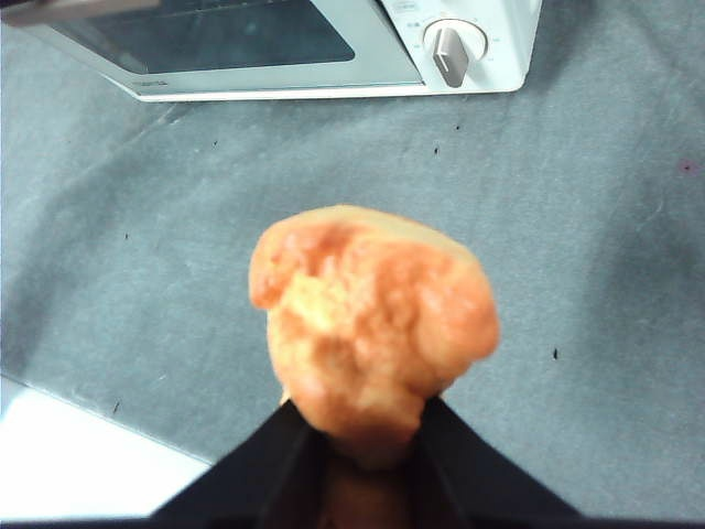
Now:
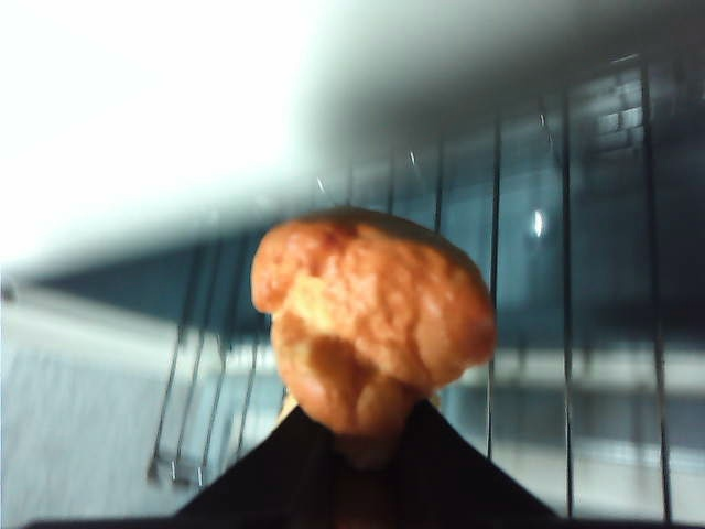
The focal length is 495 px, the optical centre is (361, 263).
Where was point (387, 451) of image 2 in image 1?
on the gripper
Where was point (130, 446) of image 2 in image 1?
[62, 160]
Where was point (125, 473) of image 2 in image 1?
[56, 177]
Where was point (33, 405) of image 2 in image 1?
out of view
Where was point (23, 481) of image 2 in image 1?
out of view
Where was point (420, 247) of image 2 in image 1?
moved
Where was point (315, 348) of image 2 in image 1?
moved
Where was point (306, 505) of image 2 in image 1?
on the gripper
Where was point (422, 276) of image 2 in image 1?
moved
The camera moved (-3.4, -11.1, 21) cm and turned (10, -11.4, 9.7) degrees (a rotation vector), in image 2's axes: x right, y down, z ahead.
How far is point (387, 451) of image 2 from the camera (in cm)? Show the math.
In image 1: it moves with the camera, so can't triangulate
Depth: about 8.7 cm
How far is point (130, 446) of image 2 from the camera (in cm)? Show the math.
In image 1: (62, 160)
Lens distortion: small
Without the rotation = (62, 160) rotated by (-10, 11.4, -9.7) degrees = (181, 291)
Disparity in y = 291 - 446 = -155 px
Pixels from centre = 291 - 263 = 28 px
Depth = (focal length * move down - pixels from centre * move ahead) / disparity = (495 * (-11.1) - 28 * 21) / (-155) = (-5494.5 - 588) / (-155) = -6082.5 / (-155) = 39.2 cm
